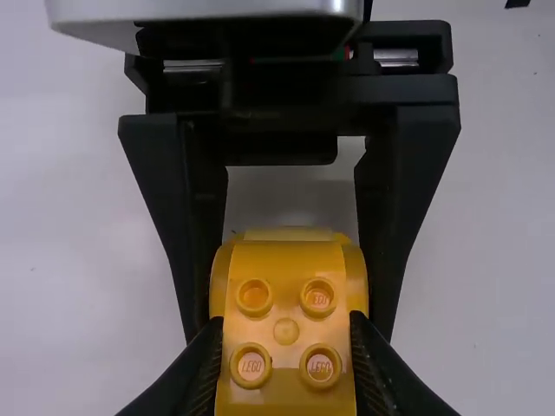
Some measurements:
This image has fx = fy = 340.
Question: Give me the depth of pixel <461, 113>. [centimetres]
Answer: I'd estimate 19.6 centimetres.

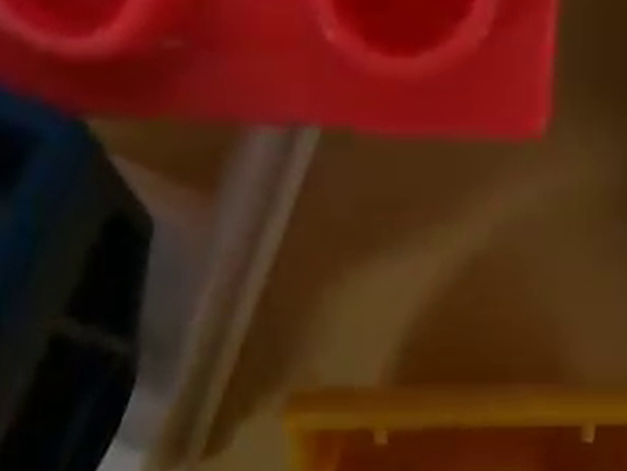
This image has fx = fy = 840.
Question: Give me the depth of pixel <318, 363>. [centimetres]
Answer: I'd estimate 9.0 centimetres.

